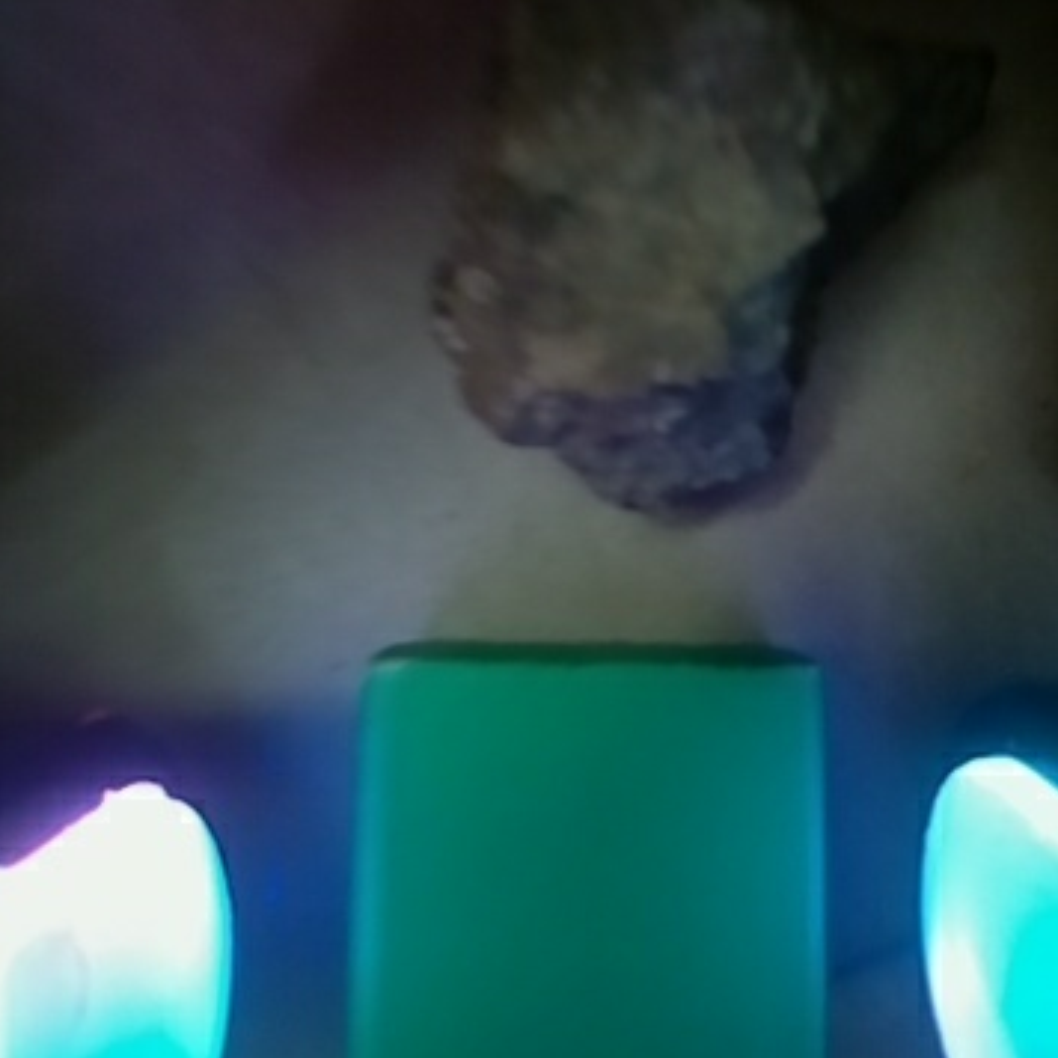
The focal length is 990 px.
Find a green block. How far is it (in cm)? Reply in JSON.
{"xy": [589, 836], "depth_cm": 5.9}
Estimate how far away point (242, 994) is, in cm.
7.2
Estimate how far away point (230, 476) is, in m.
0.076
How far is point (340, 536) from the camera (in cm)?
7.6
